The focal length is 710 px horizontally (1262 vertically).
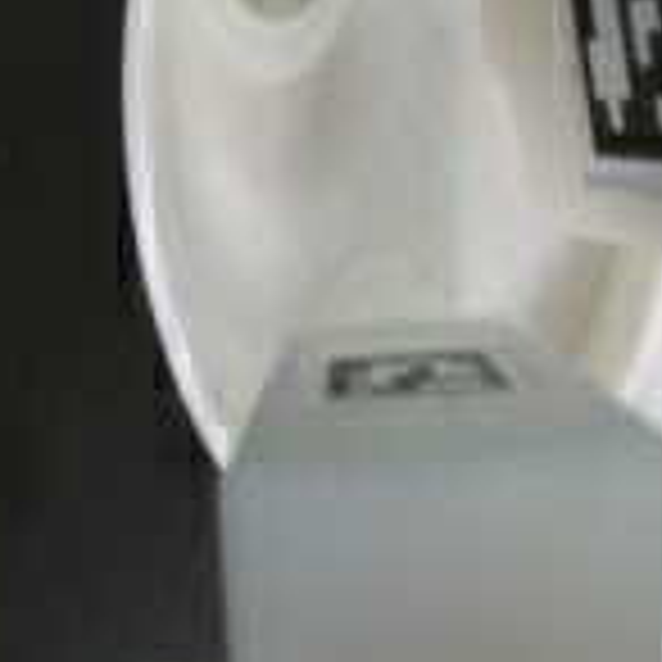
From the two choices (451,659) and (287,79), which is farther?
(287,79)

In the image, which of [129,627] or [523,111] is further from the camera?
[129,627]

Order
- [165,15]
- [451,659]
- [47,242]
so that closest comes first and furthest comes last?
[451,659] → [165,15] → [47,242]

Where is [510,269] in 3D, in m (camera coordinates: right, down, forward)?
(0.039, -0.007, 0.152)

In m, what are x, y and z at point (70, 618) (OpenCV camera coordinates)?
(-0.060, 0.037, 0.169)

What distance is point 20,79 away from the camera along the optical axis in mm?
154

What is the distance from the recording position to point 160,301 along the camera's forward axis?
5.60 inches

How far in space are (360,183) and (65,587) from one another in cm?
8.5

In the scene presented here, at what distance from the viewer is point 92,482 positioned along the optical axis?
16.5cm

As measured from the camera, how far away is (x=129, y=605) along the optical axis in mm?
169

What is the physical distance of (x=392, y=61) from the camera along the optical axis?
14.7cm

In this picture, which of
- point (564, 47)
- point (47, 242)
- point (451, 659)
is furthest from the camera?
point (47, 242)

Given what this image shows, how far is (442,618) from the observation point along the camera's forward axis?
0.061 m

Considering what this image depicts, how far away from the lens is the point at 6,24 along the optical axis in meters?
0.153

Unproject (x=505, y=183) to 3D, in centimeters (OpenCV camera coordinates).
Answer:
(3.7, -1.8, 15.1)

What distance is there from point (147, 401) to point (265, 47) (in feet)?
0.172

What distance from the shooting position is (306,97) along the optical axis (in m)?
0.147

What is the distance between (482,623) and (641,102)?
59mm

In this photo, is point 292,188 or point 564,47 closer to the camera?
point 564,47

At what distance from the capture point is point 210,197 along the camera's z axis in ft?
0.487

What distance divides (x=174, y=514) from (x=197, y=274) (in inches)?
1.37

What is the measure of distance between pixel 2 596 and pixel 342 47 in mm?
104
